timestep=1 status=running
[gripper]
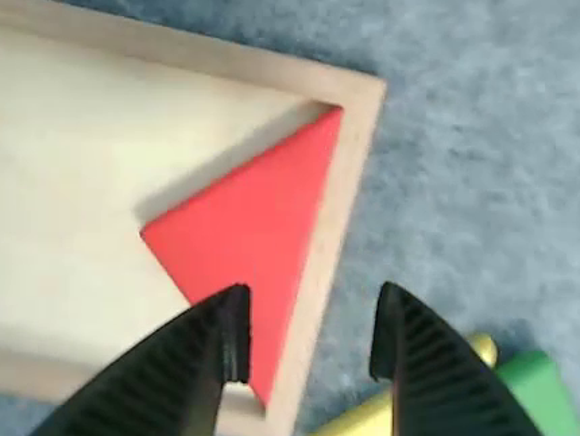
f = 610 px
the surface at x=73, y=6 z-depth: 7 in
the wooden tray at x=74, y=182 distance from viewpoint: 7 in
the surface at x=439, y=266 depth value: 7 in
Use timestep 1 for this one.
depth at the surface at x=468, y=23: 6 in
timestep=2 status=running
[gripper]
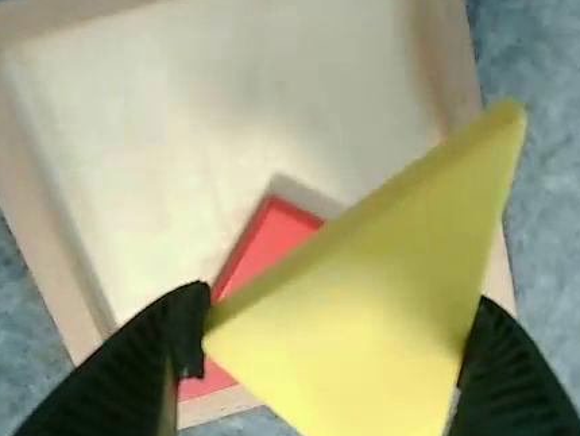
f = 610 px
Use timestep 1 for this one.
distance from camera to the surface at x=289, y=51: 7 in
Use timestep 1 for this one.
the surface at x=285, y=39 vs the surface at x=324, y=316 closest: the surface at x=285, y=39
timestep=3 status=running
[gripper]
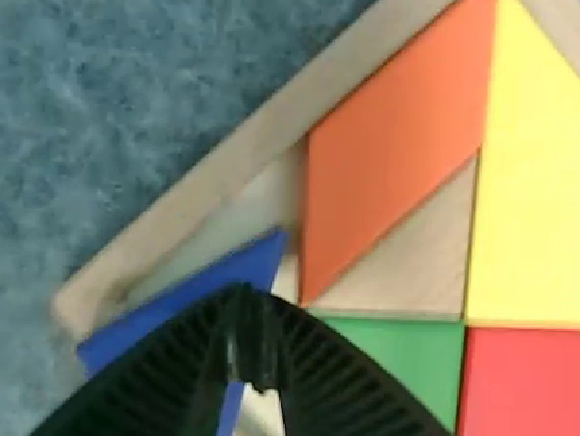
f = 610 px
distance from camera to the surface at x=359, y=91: 5 in
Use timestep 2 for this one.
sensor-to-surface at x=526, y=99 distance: 6 in
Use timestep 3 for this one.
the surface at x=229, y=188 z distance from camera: 5 in
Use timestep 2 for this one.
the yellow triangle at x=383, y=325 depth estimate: 4 in
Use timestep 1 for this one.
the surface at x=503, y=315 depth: 7 in
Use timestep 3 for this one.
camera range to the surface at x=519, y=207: 5 in
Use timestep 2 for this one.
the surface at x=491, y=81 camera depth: 6 in
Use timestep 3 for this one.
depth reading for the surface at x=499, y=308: 5 in
